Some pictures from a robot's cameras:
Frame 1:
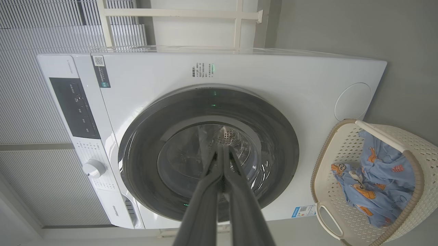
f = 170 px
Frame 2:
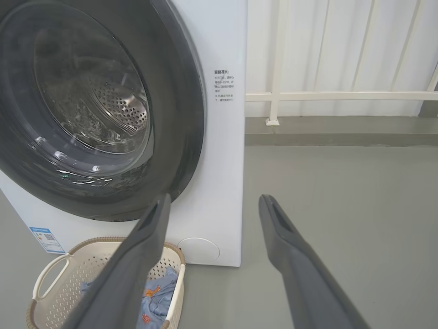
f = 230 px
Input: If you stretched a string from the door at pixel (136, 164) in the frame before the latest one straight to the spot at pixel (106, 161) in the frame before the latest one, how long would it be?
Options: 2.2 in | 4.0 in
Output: 4.0 in
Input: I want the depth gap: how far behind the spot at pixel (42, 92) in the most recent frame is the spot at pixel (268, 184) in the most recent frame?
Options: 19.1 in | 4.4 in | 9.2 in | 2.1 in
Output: 19.1 in
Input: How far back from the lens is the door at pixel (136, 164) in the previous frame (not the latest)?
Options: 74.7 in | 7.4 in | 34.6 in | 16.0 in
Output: 16.0 in
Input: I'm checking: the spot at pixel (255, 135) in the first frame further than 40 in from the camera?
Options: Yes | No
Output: No
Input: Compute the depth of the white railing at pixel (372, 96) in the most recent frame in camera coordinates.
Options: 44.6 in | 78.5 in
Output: 44.6 in
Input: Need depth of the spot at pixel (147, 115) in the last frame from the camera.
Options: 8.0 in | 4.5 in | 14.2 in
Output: 14.2 in
